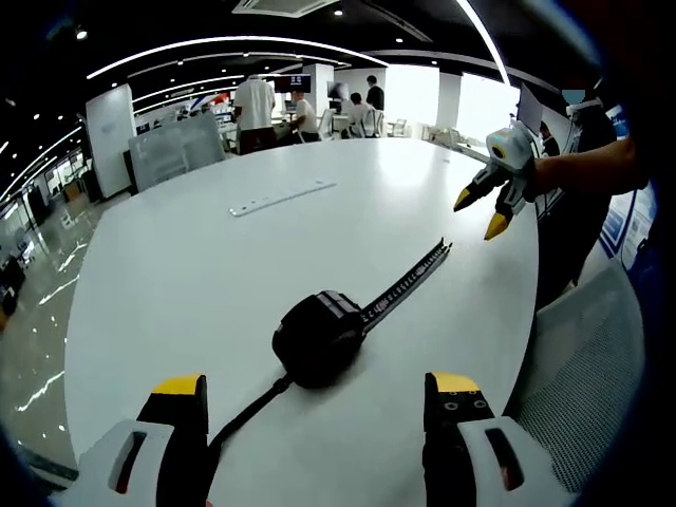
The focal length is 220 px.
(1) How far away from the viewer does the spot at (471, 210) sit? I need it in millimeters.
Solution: About 492 mm
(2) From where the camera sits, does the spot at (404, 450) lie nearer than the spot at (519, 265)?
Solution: Yep
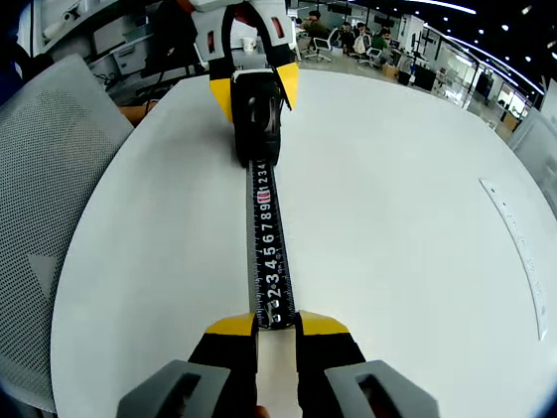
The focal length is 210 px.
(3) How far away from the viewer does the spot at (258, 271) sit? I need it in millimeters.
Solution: About 131 mm
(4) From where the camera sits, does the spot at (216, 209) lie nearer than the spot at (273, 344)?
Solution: Nope
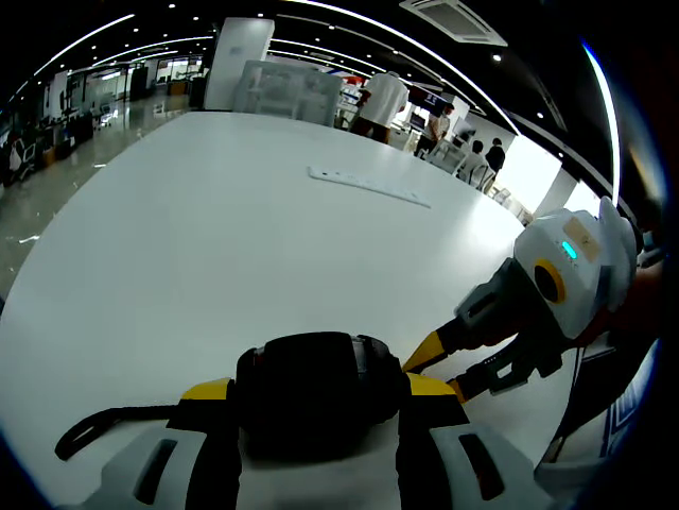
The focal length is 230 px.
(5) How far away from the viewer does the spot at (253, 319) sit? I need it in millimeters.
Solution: About 164 mm
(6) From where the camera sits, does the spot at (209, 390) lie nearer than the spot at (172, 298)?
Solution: Yep
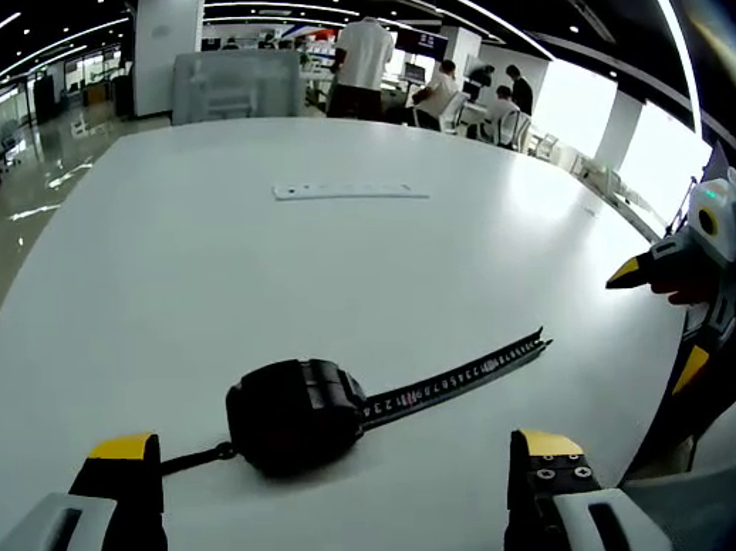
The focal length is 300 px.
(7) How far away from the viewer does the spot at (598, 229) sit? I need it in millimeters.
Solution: About 681 mm
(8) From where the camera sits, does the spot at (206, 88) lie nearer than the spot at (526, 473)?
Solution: Nope
